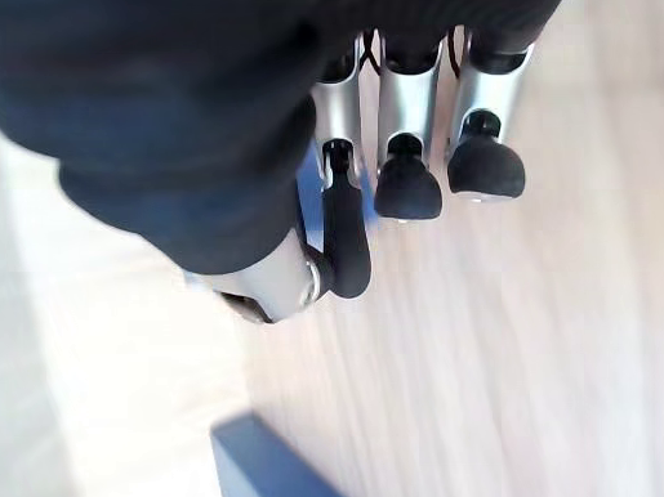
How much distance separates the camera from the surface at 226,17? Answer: 4.7 centimeters.
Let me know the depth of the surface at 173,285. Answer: 41.1 centimeters.
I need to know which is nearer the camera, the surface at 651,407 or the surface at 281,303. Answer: The surface at 281,303.
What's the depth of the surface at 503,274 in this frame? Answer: 16.4 centimeters.
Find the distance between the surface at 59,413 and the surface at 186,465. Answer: 13.1 centimeters.
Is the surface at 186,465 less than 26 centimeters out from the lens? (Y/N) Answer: N.
